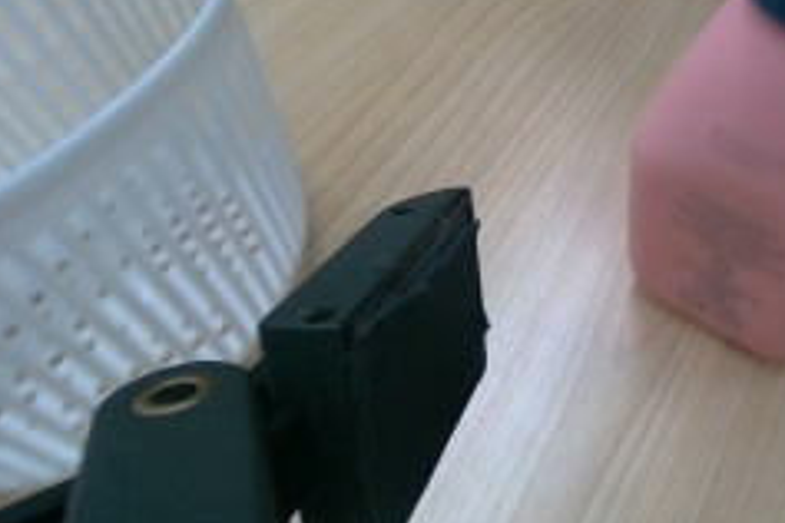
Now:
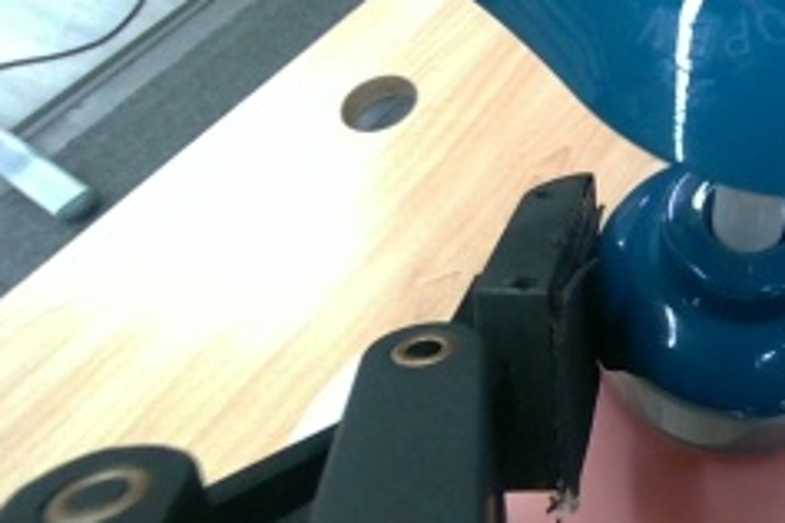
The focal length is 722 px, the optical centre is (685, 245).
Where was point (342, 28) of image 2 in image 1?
out of view
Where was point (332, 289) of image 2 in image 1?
out of view
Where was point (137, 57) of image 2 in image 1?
out of view
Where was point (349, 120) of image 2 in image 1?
out of view
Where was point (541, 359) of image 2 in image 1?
on the gripper
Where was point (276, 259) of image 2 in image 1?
out of view
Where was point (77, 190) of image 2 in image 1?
out of view
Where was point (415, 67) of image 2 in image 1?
out of view
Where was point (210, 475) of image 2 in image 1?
out of view
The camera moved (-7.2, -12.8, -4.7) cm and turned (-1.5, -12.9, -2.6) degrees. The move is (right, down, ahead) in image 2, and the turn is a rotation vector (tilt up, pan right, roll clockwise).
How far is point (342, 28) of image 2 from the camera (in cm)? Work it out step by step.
In image 1: out of view, so can't triangulate
Estimated depth ≈ 50.6 cm
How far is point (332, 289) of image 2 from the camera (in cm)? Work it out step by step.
In image 1: out of view, so can't triangulate
Estimated depth ≈ 38.6 cm
